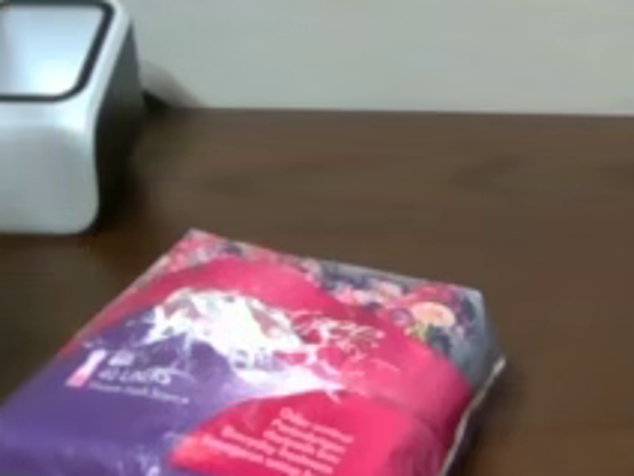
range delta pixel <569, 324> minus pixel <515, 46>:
-17.2 cm.
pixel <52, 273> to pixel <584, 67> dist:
32.6 cm.
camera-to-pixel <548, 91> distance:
58.4 cm.
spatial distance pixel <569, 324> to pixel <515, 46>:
22.9 cm.
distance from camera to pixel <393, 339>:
29.8 cm.
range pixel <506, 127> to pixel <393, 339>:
30.7 cm.
